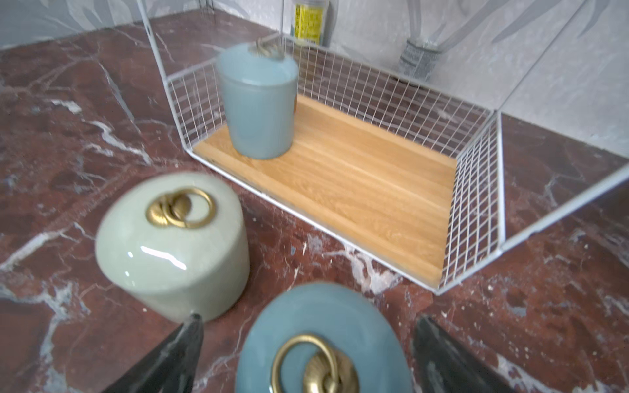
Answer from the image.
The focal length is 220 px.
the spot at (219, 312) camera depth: 16.0 centimetres
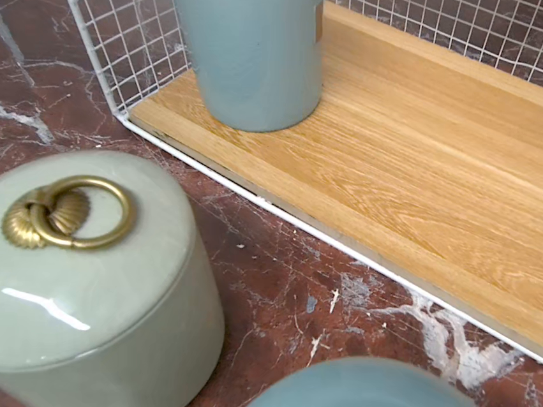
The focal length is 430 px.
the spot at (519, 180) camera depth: 23.5 centimetres
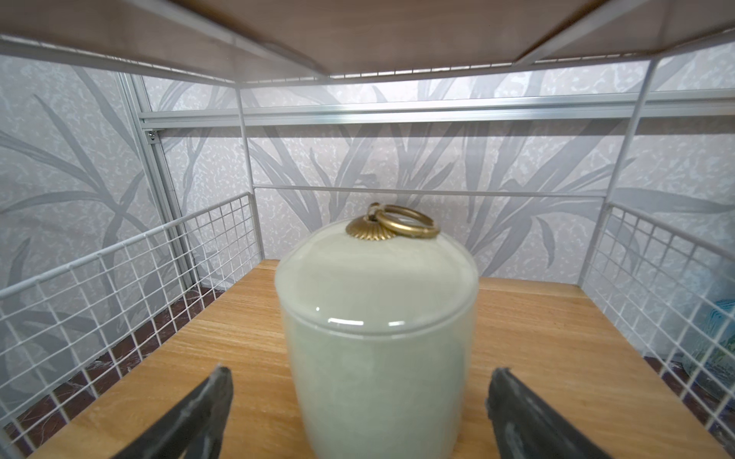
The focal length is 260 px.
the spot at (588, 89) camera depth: 38.4 centimetres
